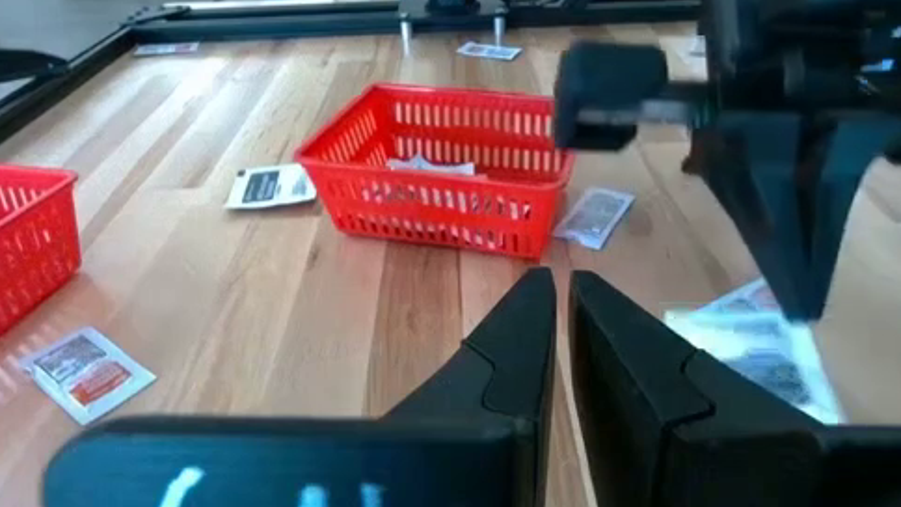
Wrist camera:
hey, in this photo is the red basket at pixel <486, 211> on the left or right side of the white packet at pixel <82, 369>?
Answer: right
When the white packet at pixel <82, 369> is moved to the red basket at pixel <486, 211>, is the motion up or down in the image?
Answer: up
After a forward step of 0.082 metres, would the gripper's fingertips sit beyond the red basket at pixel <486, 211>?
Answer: no
